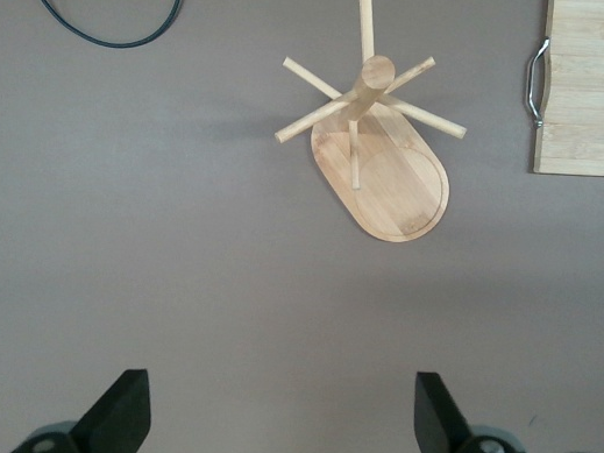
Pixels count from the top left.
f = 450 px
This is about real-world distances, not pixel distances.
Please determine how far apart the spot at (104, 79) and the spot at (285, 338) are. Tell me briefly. Around 433 millimetres.
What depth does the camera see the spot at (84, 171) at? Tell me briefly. The spot at (84, 171) sits about 621 millimetres away.
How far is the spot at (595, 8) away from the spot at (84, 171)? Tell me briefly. I'd say 714 millimetres.
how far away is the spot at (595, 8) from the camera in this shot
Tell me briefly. Approximately 578 millimetres.
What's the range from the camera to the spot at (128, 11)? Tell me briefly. Its depth is about 601 millimetres.
